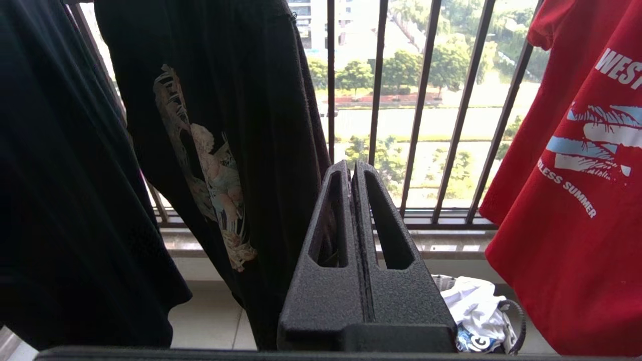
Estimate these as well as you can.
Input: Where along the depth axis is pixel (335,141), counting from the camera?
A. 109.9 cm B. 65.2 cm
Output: A
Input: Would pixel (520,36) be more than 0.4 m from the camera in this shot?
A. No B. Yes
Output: B
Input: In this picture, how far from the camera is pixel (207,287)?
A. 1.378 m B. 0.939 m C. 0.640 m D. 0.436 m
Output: A
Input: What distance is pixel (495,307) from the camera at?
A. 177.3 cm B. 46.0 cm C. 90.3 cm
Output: C
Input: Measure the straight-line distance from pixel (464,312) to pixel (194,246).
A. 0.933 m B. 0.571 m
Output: A
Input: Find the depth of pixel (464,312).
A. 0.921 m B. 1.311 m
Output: A
